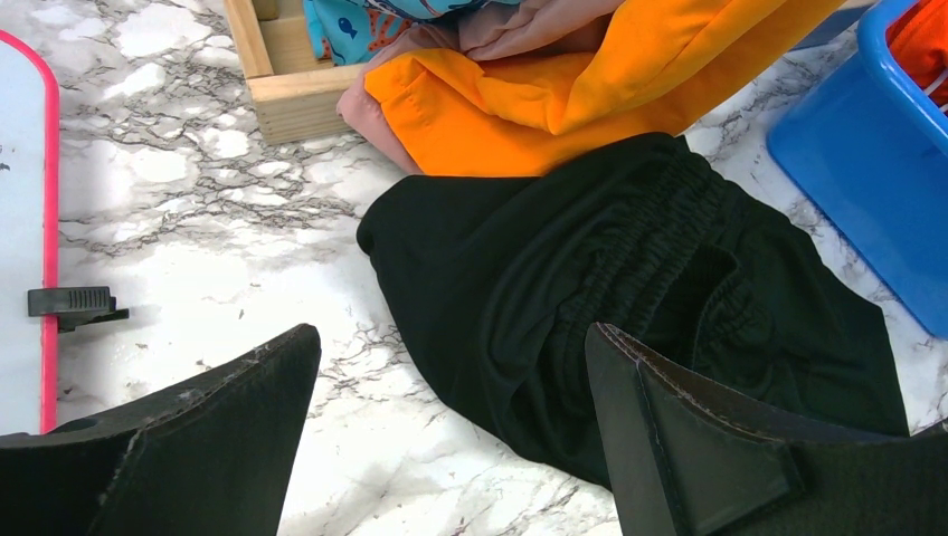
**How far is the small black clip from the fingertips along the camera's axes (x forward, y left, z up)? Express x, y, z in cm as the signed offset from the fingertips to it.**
8.8, 18.9, 0.4

